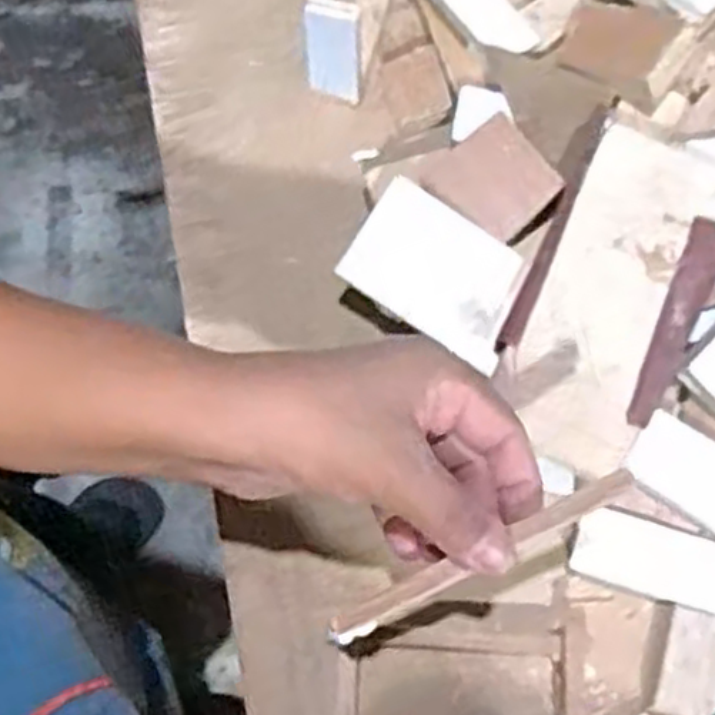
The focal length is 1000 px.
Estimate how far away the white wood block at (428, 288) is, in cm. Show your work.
Edge pixels: (340, 259), (497, 364)
Physical size ≈ 9.0 cm
Size in pixels = √((497 - 340)² + (364 - 259)²) = 189 px
Depth = focal length · physical size / size in pixels = 1000 · 9.0 / 189 = 47.6 cm
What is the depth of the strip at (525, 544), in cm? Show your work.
Edge pixels: (330, 639), (630, 481)
Physical size ≈ 12.5 cm
Size in pixels = √((630 - 330)² + (639 - 481)²) = 339 px
Depth = focal length · physical size / size in pixels = 1000 · 12.5 / 339 = 36.9 cm
